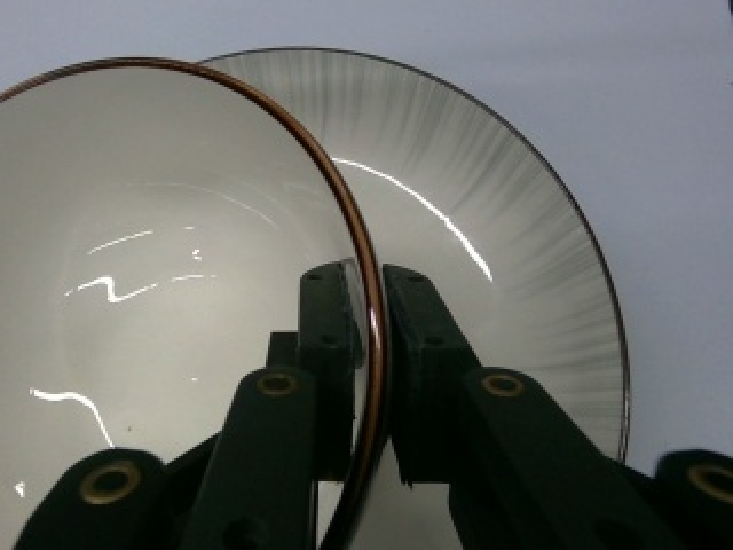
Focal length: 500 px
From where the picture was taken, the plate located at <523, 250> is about 14 cm away.
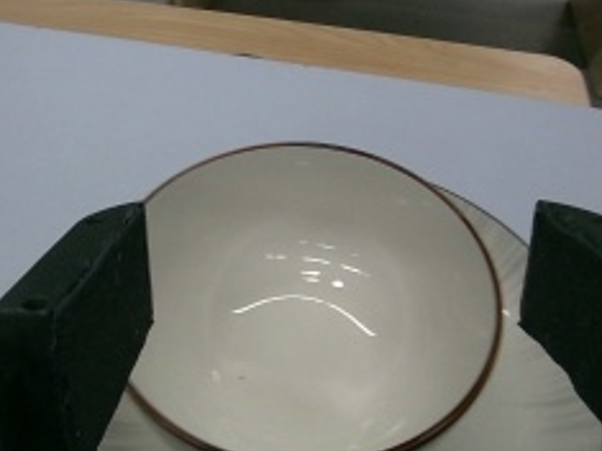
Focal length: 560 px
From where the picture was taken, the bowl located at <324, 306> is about 22 cm away.
